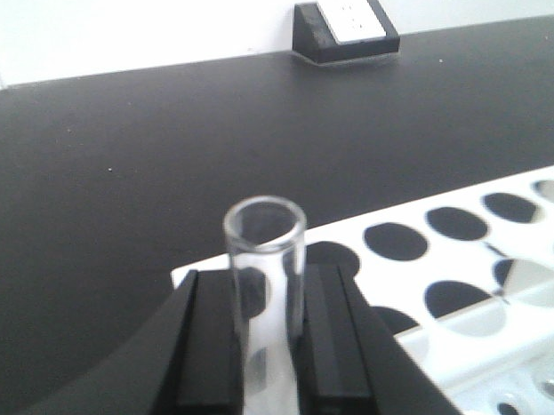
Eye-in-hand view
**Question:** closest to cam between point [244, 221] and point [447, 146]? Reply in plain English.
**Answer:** Going with point [244, 221].

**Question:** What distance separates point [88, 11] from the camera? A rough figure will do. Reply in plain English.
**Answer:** Close to 56 cm.

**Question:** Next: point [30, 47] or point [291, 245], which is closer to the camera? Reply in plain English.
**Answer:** Point [291, 245] is closer to the camera.

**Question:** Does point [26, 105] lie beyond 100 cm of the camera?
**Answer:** no

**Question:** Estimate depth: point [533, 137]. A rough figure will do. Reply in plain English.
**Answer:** Around 45 cm.

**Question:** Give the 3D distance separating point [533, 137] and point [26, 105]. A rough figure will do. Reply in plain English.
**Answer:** 56 cm or so.

